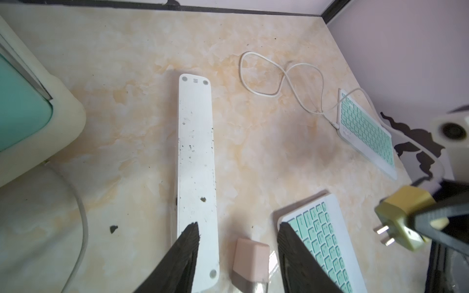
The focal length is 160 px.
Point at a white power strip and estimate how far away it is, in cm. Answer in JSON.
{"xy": [196, 208], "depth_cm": 17.4}
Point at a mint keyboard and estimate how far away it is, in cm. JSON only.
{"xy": [311, 225], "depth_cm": 26.6}
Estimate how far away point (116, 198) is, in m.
0.165
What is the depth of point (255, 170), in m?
0.254
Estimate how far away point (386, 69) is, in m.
0.545
